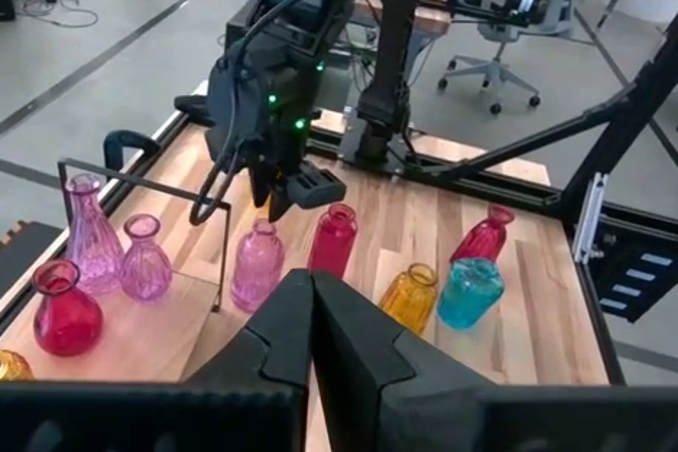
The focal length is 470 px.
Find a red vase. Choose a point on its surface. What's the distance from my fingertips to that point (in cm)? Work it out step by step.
Where the fingertips would meet: at (315, 290), depth ≈ 11.0 cm
Red vase: at (68, 318), depth ≈ 46.2 cm
Forward = object depth - fingertip depth = 46.2 - 11.0 = 35.2 cm
Right of the fingertips ≈ -21.2 cm
Down from the fingertips ≈ 9.0 cm
Total distance = √(forward² + right² + down²) = √(35.2² + (-21.2)² + 9.0²) = 42.1 cm
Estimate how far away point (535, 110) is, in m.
3.202
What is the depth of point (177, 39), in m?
3.250
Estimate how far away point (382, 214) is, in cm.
79.7
